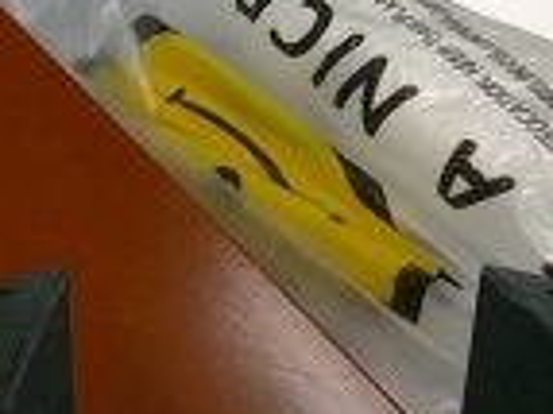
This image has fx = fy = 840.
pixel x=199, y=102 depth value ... 0.187 m
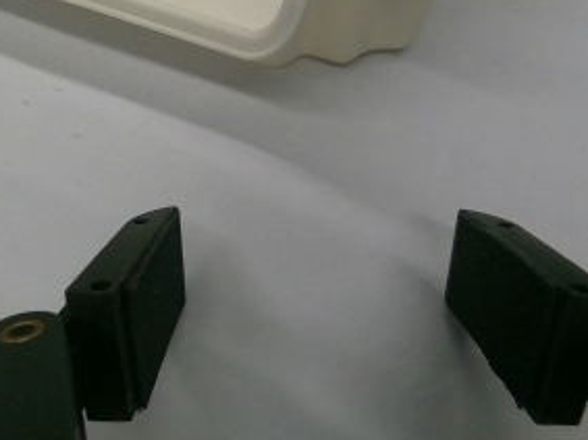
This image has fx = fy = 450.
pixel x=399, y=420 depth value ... 0.092 m
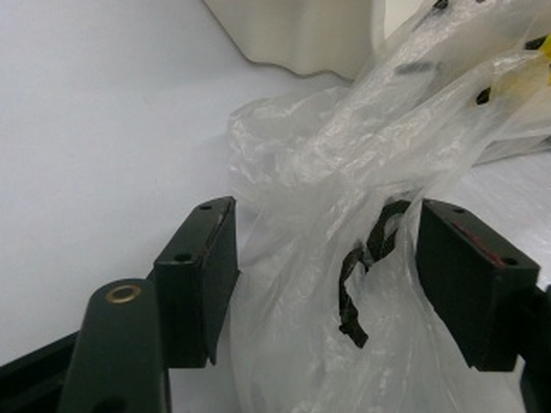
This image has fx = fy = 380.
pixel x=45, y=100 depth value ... 0.137 m
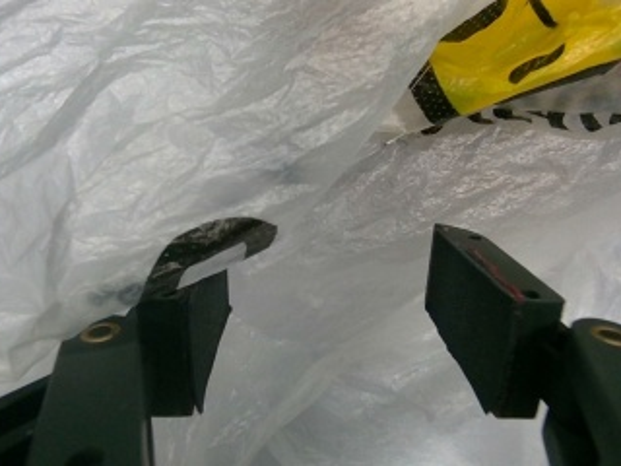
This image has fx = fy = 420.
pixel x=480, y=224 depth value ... 0.175 m
